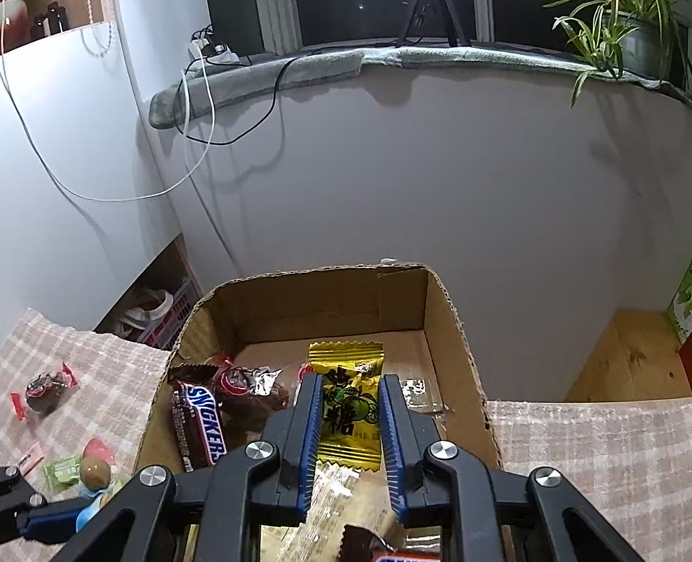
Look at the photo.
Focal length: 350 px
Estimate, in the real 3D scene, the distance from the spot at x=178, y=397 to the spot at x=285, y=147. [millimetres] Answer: 466 mm
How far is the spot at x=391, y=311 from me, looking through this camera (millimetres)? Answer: 252 mm
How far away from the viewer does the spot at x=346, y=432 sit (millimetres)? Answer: 111 mm
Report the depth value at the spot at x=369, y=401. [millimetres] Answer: 116 mm
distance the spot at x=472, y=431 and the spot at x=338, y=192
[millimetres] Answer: 476 mm
